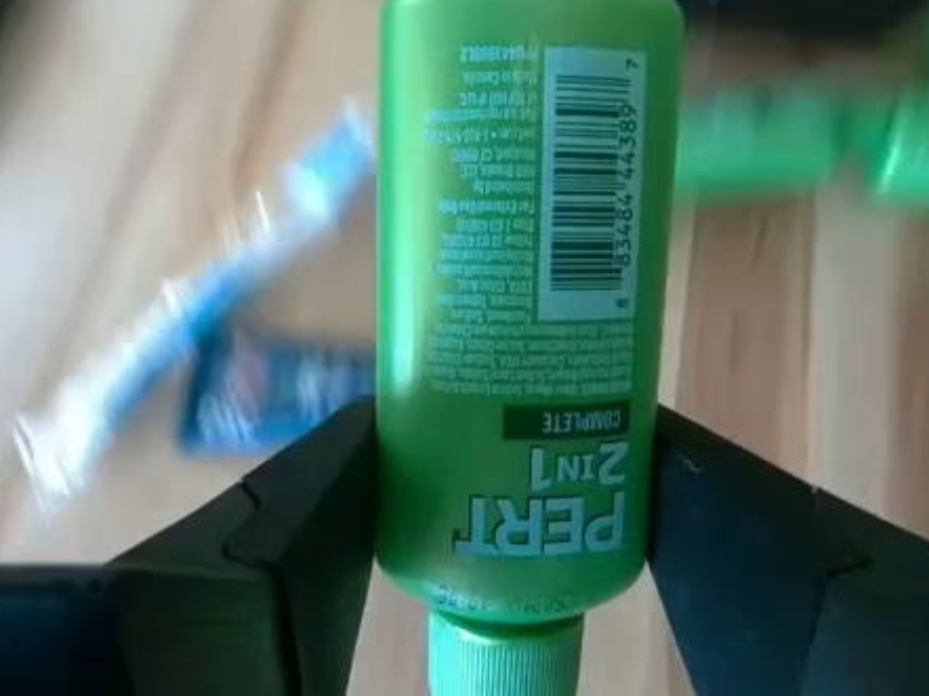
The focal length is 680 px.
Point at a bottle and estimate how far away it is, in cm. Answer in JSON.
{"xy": [530, 299], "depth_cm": 7.9}
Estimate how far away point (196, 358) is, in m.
0.25
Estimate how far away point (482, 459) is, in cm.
8.3
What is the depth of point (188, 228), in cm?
27.3
